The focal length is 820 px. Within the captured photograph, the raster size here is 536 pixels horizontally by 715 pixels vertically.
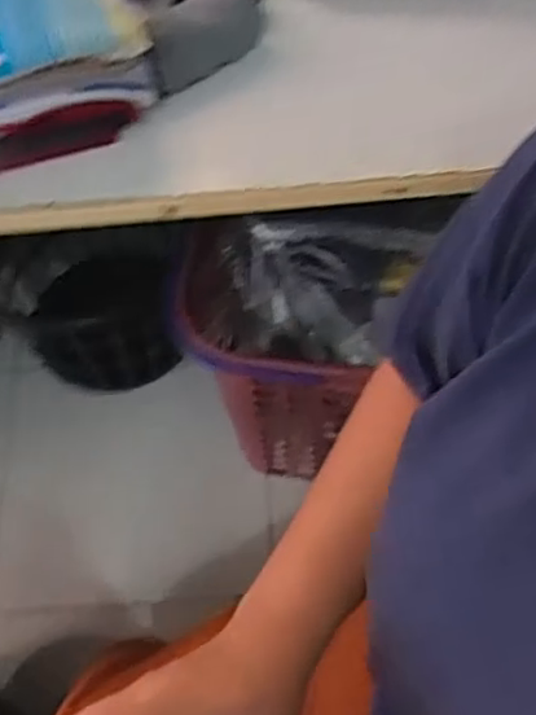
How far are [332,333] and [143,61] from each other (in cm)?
39.0

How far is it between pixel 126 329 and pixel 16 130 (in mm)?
494

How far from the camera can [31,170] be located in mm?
600

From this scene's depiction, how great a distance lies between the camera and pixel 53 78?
1.813 ft

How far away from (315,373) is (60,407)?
56.9cm

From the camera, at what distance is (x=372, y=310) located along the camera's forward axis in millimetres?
895

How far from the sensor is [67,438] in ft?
4.205

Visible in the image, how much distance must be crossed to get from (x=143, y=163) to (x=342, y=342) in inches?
13.91

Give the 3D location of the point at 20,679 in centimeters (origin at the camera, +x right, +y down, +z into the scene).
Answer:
(-30.8, 39.9, 100.4)

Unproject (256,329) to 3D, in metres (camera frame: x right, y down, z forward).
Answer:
(-0.013, -0.031, 0.923)

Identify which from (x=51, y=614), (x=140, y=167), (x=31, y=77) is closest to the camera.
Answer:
(x=31, y=77)

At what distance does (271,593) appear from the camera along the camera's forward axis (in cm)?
42.3

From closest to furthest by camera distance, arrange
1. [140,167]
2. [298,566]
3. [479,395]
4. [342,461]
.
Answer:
[479,395], [298,566], [342,461], [140,167]

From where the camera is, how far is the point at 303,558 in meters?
0.434

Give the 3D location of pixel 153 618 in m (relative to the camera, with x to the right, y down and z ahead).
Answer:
(-0.153, 0.347, 1.083)

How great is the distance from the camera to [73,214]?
0.581 meters

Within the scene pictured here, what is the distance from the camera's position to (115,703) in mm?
366

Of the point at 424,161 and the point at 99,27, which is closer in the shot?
the point at 99,27

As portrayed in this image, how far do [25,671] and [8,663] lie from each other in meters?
0.119

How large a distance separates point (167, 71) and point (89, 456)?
31.76 inches

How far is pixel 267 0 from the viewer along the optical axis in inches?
26.35

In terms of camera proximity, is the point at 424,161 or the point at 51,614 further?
the point at 51,614

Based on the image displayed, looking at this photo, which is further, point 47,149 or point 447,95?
point 447,95
